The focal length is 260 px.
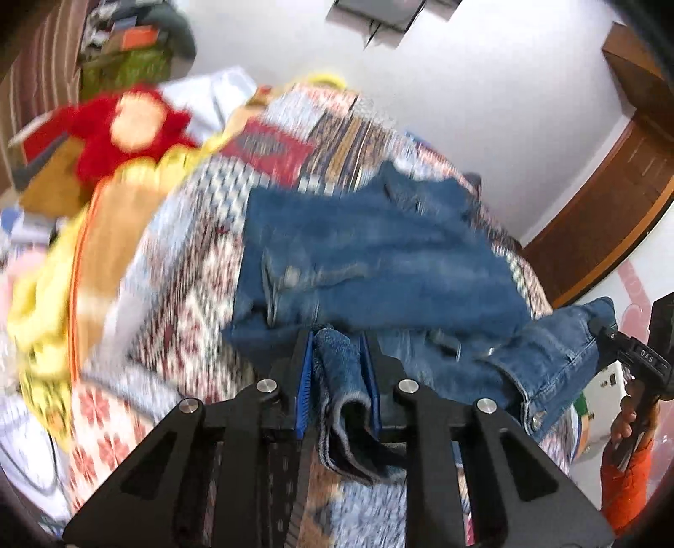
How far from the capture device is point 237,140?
41.4 cm

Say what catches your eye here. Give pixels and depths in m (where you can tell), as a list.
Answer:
- red plush toy [126, 126]
- jacket [371, 257]: 0.321 m
- quilt [185, 269]: 0.256 m

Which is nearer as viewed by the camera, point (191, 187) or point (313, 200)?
point (191, 187)

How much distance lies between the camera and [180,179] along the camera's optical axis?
0.940ft

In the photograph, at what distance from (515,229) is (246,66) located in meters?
2.463

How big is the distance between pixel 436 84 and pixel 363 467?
5.531ft

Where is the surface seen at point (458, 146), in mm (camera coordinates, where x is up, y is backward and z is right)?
(833, -1453, 803)

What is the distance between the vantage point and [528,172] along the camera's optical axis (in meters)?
1.492

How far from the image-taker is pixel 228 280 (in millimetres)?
286

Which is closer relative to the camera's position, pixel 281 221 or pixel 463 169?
pixel 281 221

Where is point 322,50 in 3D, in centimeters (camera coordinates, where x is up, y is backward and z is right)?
(121.9, -104.7, -8.4)

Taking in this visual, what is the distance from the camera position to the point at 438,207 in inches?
15.88

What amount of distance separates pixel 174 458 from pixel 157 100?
614 millimetres

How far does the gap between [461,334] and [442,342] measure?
5.1 centimetres

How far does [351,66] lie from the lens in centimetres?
112.2

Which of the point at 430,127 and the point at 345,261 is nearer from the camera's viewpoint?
the point at 345,261

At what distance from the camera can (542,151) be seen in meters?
1.329

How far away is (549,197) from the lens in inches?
64.27
